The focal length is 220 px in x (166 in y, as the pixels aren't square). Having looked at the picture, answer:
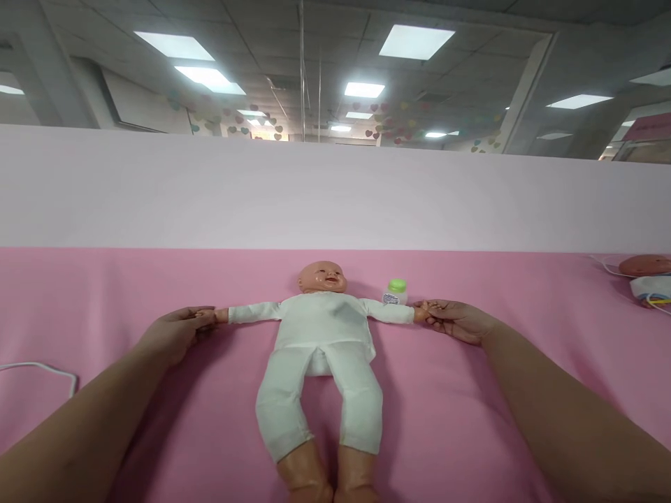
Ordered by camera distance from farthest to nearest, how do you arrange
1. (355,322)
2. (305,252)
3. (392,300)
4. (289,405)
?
(305,252) > (392,300) > (355,322) > (289,405)

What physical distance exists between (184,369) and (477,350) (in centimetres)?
51.5

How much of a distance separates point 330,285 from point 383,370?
0.726 feet

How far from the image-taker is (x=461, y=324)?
1.360ft

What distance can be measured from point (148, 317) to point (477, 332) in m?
0.687

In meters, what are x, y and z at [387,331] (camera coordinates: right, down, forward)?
(0.108, 0.219, 0.458)

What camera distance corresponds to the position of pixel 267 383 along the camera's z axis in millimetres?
314

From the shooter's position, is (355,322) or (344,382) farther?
(355,322)

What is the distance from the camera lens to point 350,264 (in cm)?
73.7

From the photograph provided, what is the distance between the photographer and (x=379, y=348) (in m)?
0.422

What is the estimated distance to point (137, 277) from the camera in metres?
0.651

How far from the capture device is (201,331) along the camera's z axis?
1.417ft

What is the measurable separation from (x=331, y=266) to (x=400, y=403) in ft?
1.109

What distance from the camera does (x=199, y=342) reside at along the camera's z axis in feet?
1.361

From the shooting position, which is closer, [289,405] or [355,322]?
[289,405]

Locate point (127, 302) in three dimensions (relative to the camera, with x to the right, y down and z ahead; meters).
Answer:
(-0.508, 0.165, 0.562)

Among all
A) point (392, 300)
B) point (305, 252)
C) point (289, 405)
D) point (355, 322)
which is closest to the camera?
point (289, 405)

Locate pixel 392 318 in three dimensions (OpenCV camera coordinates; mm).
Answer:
(117, 179, 451)

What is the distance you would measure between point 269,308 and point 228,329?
8.8cm

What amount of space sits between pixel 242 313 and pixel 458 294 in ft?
1.793

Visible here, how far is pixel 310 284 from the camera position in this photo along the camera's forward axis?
0.493 meters

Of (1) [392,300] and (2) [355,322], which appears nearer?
(2) [355,322]

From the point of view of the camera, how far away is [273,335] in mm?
452
